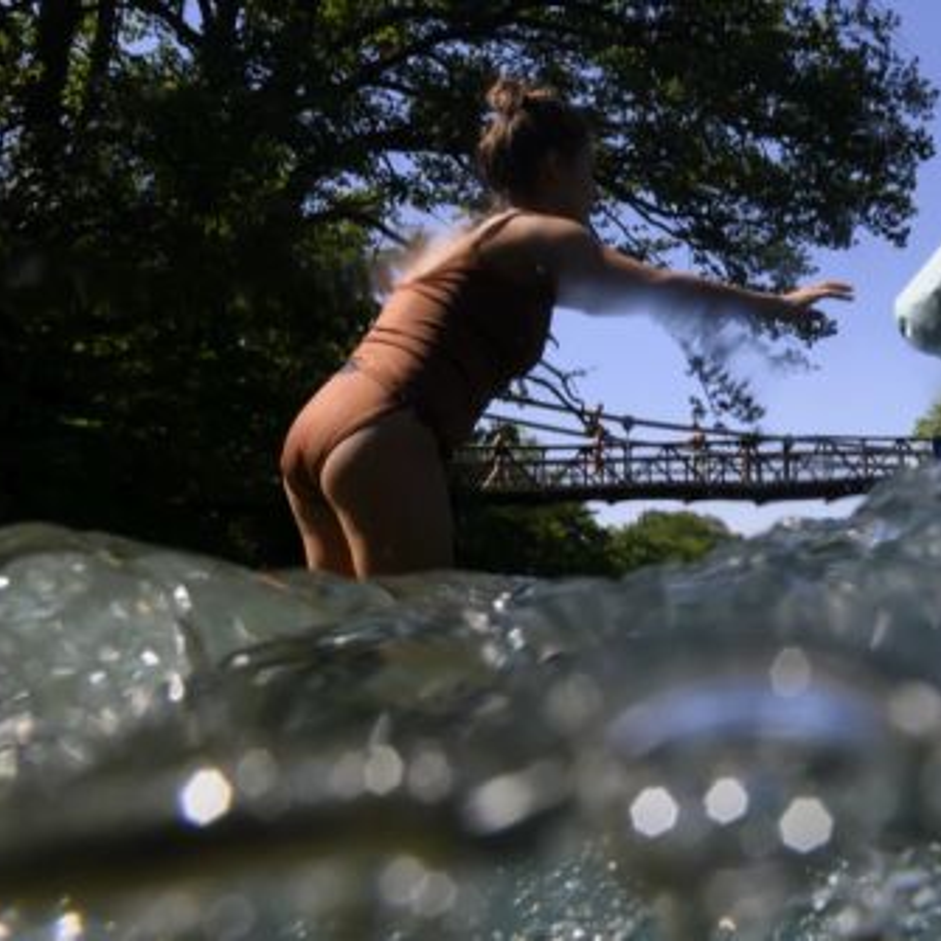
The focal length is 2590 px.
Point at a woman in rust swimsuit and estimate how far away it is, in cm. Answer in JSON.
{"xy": [473, 344], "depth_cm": 477.4}
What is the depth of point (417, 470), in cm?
471.8
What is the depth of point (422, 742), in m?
2.64
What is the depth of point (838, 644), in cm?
267.4
